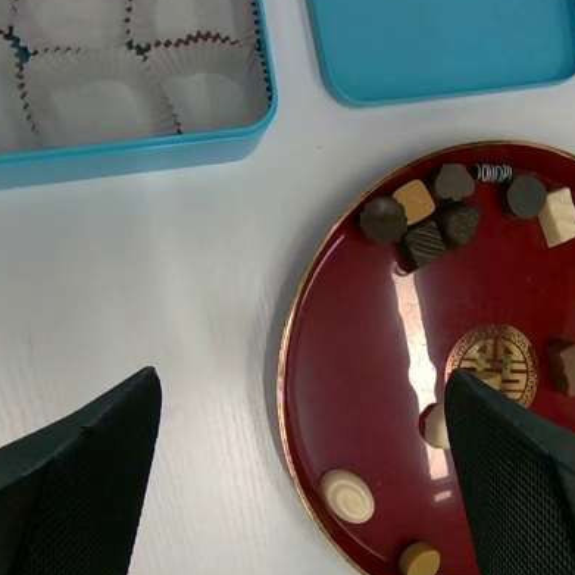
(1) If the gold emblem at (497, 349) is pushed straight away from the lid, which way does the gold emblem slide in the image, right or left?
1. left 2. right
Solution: 2
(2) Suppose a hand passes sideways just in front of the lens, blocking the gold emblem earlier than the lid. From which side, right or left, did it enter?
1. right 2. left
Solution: 1
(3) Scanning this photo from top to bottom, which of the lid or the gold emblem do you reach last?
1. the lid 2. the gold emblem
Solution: 2
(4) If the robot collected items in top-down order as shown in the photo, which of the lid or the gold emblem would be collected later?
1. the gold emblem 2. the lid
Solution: 1
